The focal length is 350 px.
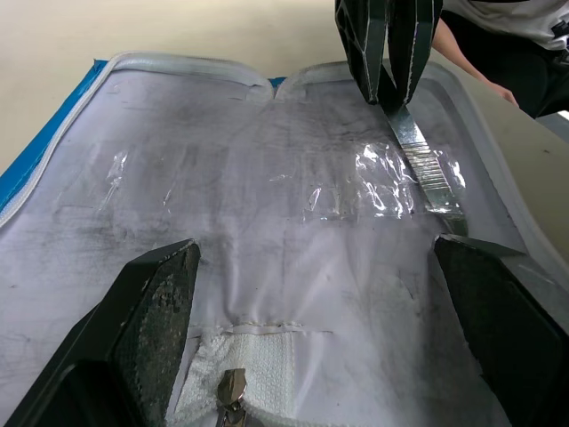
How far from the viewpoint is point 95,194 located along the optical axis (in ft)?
0.376

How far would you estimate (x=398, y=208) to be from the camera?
11.5 cm

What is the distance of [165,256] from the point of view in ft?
0.252

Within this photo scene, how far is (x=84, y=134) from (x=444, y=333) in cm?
14.6

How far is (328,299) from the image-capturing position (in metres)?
0.093

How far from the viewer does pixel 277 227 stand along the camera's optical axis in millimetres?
109

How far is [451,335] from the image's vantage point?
0.087 metres

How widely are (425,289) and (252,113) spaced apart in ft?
0.336

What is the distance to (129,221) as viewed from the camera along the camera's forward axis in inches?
4.24

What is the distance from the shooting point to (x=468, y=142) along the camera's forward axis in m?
0.142

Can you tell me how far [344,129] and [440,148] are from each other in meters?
0.038

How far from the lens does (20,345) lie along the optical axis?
0.080 m

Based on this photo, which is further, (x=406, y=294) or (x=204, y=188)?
(x=204, y=188)

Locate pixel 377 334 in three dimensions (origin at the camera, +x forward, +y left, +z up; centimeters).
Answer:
(8.6, -2.3, -3.0)

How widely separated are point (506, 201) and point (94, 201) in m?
0.138

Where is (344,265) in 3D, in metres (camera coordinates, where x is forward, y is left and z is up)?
(0.100, -0.017, -0.015)

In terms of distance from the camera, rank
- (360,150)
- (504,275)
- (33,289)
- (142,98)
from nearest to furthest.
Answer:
(504,275) → (33,289) → (360,150) → (142,98)

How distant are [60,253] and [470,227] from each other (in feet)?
0.406

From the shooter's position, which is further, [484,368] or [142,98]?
[142,98]

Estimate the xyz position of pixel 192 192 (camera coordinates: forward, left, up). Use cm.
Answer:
(11.6, 3.1, 0.7)

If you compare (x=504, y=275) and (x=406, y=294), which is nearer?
(x=504, y=275)

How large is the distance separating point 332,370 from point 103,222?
7.9cm

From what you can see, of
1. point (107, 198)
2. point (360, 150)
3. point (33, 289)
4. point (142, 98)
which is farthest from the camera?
point (142, 98)
